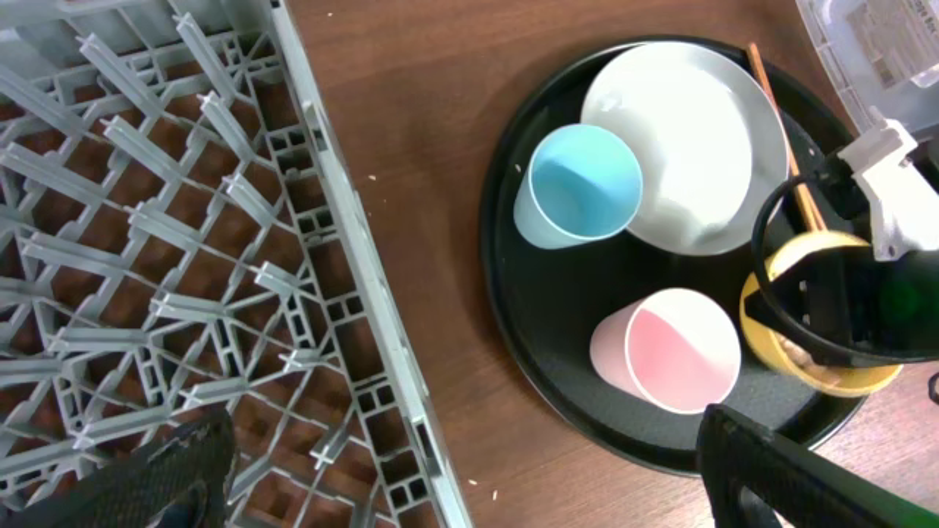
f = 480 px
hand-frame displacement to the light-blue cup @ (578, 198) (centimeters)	right: 8.2, down: 4.1, forward: 27.5
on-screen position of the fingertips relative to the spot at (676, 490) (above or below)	above
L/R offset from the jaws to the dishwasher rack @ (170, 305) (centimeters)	left: 16.1
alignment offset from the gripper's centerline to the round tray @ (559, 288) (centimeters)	right: 7.1, down: 11.1
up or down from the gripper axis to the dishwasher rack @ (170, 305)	down
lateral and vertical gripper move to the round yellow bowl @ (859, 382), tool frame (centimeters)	right: 27.0, down: 14.5
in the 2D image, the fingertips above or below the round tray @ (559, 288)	below
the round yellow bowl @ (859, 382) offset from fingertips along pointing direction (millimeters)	188
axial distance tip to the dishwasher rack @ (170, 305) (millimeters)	149
